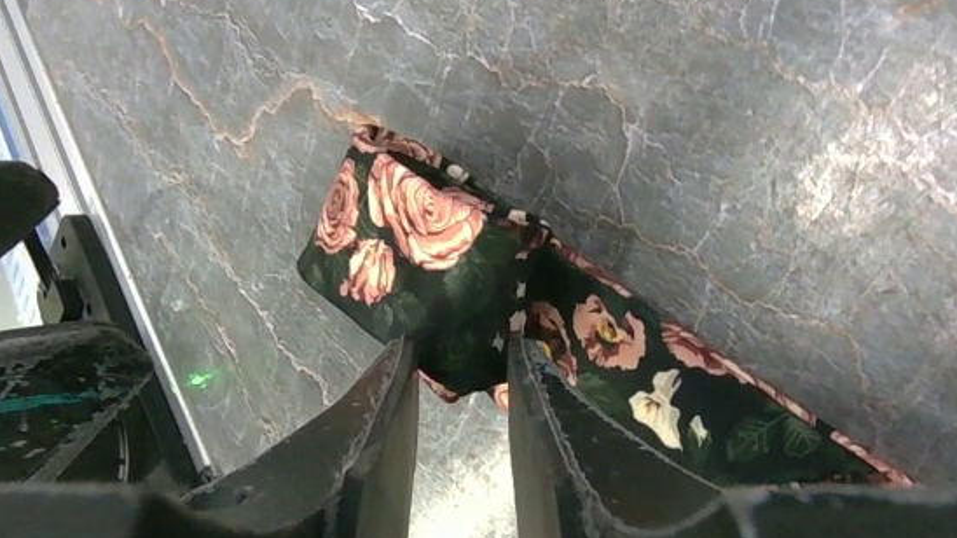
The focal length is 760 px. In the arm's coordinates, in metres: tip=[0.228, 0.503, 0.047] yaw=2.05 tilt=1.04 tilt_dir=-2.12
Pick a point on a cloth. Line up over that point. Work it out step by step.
Cloth: pixel (444, 268)
Going straight down, the gripper lands at: (465, 353)
Gap right in the picture ≈ -0.005 m
Gap up in the picture ≈ 0.016 m
Picture right, in the arm's axes = (cos(yaw), sin(yaw)) = (cos(2.05), sin(2.05)) = (-0.461, 0.887)
Picture up, in the arm's axes = (-sin(yaw), cos(yaw)) = (-0.887, -0.461)
Move = gap right × picture right + gap up × picture up = -0.005 × (-0.461, 0.887) + 0.016 × (-0.887, -0.461) = (-0.012, -0.012) m
New position = tip + move = (0.228, 0.503) + (-0.012, -0.012) = (0.216, 0.491) m
Length of the move = √((-0.012)² + (-0.012)²) = 0.017 m
Lined up to begin with (within 0.02 m)? 0.017 < 0.02, so yes
